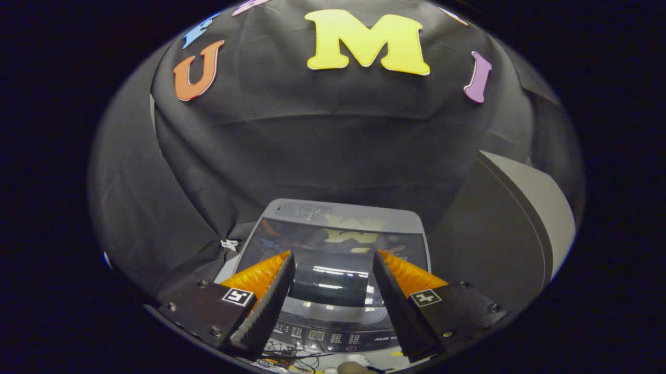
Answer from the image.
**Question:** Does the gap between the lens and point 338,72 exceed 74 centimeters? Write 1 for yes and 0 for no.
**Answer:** 0

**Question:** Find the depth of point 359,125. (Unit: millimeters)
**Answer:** Somewhere near 498 millimeters.

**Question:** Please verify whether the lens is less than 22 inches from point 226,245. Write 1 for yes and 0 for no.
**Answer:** 0

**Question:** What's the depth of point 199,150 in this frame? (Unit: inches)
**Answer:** About 21.7 inches.

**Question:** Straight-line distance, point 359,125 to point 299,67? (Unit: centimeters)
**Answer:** That's roughly 29.7 centimeters.

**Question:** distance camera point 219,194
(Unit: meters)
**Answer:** Somewhere near 0.739 meters.

